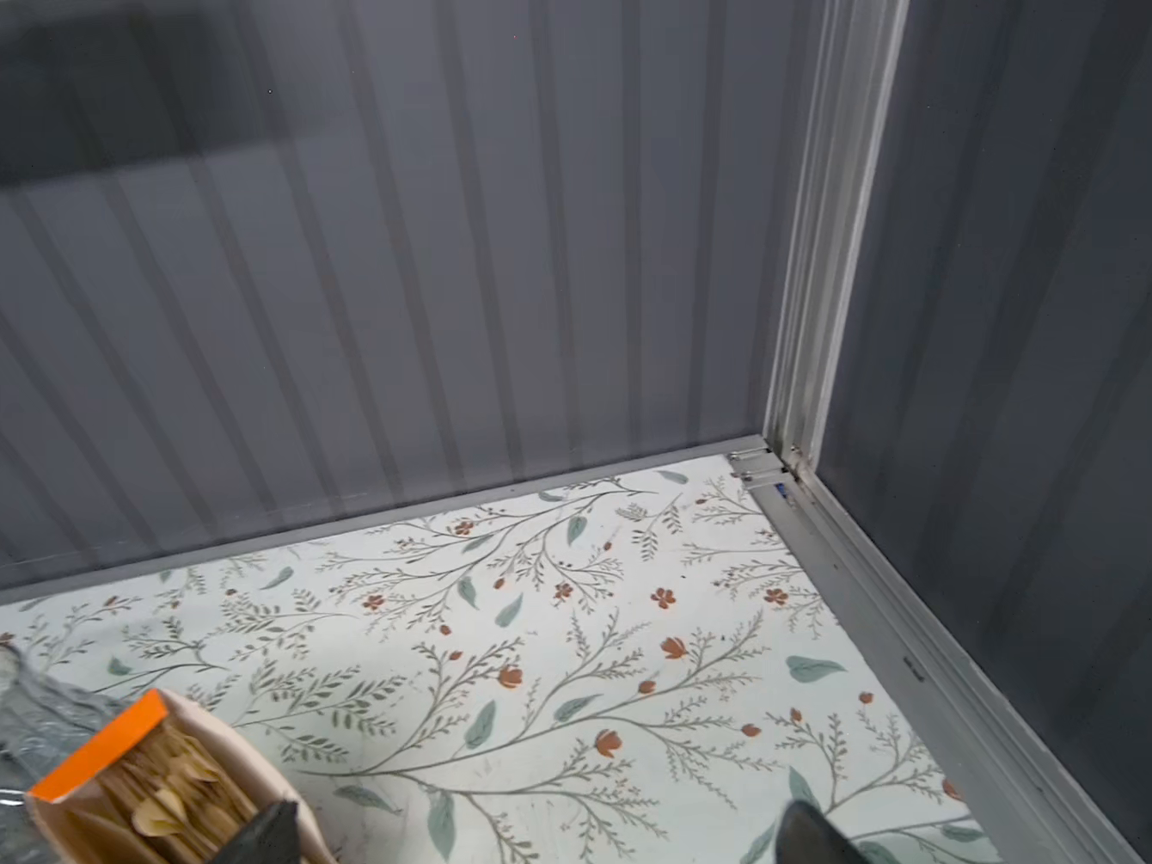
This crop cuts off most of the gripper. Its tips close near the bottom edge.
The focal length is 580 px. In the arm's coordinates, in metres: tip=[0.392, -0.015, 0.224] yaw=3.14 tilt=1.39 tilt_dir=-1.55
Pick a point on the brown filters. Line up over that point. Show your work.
Brown filters: at (192, 822)
Going straight down, the gripper lands: below the picture
Offset right in the picture ≈ -0.150 m
Offset up in the picture ≈ 0.070 m
Picture right, in the arm's axes = (cos(yaw), sin(yaw)) = (cos(3.14), sin(3.14)) = (-1.000, 0.002)
Picture up, in the arm's axes = (-sin(yaw), cos(yaw)) = (-0.002, -1.000)
Move = offset right × picture right + offset up × picture up = -0.150 × (-1.000, 0.002) + 0.070 × (-0.002, -1.000) = (0.150, -0.070) m
Goal = tip + move = (0.392, -0.015) + (0.150, -0.070) = (0.542, -0.085) m
Length of the move = √(0.150² + (-0.070)²) = 0.166 m
Lined up already (within 0.02 m)? 0.166 ≥ 0.02, so no
